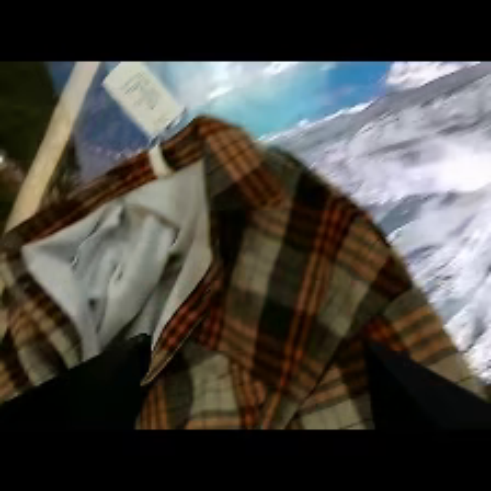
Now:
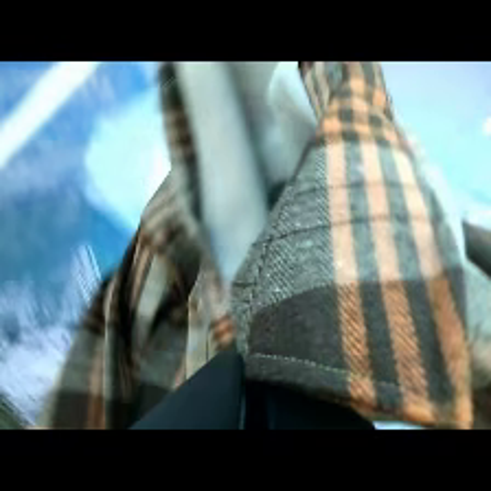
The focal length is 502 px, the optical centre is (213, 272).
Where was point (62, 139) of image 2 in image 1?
out of view
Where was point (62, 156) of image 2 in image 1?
out of view
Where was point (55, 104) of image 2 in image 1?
out of view
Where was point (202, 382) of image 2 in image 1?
on the gripper
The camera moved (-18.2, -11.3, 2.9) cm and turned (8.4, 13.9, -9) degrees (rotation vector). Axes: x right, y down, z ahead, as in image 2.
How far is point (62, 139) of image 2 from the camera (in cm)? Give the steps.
Same point in image 1: out of view, so can't triangulate
Depth by eye ~ 52.6 cm
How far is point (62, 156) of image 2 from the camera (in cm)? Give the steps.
Same point in image 1: out of view, so can't triangulate
Depth by eye ~ 52.2 cm
